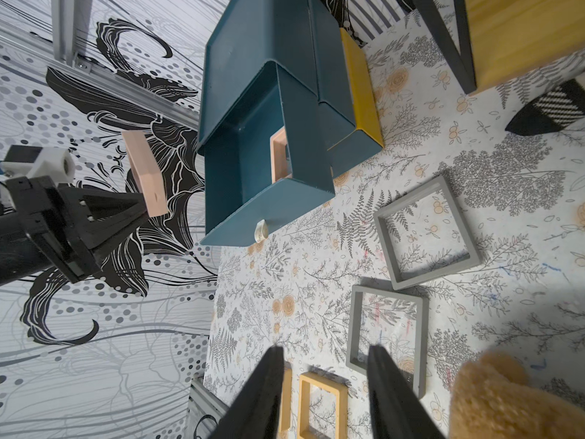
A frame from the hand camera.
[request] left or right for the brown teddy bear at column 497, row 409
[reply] Right
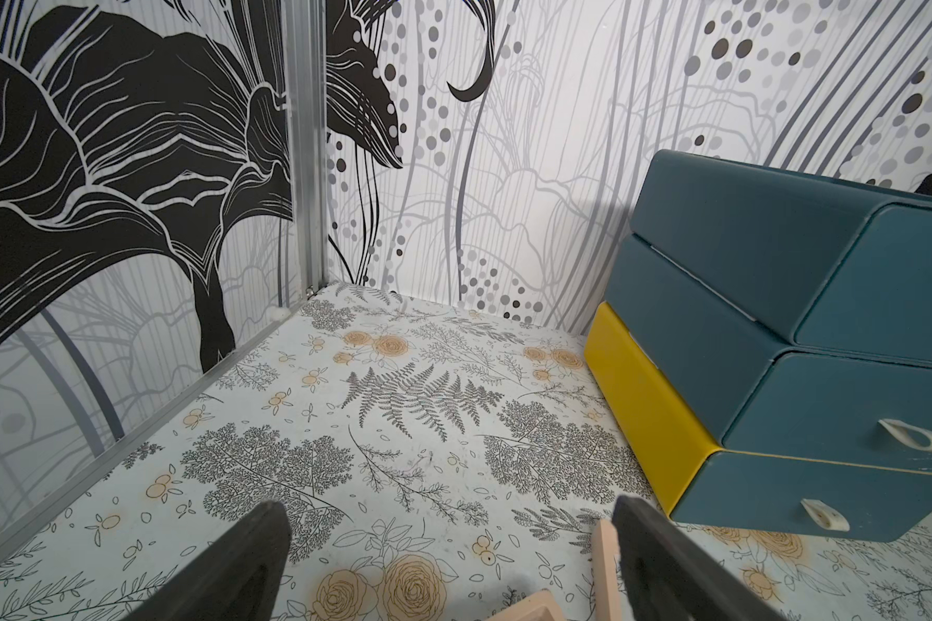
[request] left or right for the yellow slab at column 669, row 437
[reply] Right
